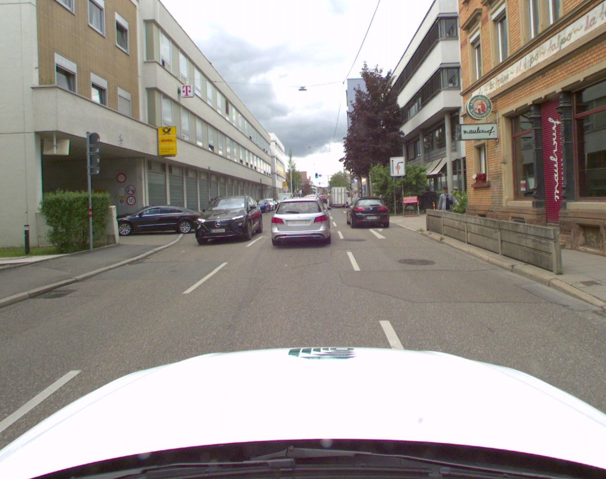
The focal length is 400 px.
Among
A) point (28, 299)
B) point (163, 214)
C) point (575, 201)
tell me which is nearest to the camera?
point (28, 299)

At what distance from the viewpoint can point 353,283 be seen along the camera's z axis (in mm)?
7110

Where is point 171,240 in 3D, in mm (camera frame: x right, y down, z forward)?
(-5377, -18, 16710)

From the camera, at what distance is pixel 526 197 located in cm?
1142

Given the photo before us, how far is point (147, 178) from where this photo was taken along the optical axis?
2366 cm

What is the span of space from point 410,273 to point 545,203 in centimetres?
536

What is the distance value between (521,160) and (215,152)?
27.6 meters

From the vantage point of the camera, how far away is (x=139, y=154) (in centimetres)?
2154

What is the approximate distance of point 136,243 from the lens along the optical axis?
15.7 meters

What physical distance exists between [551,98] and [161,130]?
64.8 feet

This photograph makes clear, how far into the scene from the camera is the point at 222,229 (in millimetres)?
14622

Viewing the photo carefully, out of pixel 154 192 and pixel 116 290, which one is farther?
pixel 154 192

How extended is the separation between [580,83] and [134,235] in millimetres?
17980

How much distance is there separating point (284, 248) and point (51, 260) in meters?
6.31

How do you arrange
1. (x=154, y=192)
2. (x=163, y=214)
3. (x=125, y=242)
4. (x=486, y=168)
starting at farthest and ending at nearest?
1. (x=154, y=192)
2. (x=163, y=214)
3. (x=125, y=242)
4. (x=486, y=168)

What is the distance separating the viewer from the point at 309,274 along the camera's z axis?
7.92 metres

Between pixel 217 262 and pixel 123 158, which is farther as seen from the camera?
pixel 123 158

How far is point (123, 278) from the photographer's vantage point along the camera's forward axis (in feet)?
29.4

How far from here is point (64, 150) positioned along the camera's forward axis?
48.7 feet

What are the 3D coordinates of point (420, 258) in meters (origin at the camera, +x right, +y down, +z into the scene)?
(2.81, 0.41, 9.61)

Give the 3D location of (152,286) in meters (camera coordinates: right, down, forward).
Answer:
(-2.81, 0.84, 7.74)

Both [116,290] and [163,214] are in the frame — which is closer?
[116,290]

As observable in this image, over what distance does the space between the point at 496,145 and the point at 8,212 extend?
17063mm
